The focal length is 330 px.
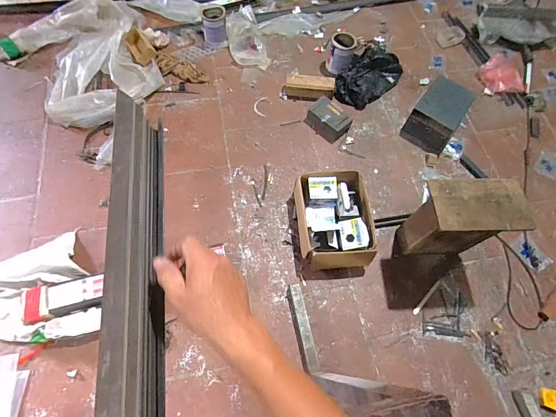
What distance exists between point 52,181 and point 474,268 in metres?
1.813

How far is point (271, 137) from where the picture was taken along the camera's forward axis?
1565 millimetres

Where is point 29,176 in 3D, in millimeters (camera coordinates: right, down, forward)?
(-1093, -140, 1474)

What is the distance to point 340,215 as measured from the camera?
132.5cm

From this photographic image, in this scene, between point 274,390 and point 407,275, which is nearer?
point 274,390

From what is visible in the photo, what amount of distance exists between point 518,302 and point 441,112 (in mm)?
838

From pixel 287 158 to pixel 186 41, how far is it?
0.899 meters

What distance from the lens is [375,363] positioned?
119.4 centimetres

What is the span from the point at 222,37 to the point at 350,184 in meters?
1.063

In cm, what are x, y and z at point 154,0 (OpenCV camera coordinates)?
(-68.4, -115.2, 185.9)

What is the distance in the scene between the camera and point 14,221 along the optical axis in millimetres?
1369

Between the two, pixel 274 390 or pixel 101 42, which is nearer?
pixel 274 390

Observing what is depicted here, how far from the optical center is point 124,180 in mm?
435

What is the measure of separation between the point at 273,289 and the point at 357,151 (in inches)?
29.31

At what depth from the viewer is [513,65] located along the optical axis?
173.8 centimetres

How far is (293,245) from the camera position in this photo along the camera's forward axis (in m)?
1.353

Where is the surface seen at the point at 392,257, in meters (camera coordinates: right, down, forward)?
(0.458, 0.198, 1.344)

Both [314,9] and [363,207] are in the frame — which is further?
[314,9]

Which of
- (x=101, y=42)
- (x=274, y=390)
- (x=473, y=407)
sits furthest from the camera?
(x=101, y=42)

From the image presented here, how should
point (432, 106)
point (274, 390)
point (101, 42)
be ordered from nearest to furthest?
point (274, 390) < point (432, 106) < point (101, 42)

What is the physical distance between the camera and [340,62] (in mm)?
1678

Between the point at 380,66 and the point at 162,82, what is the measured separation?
42.87 inches

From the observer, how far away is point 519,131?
159.4 centimetres
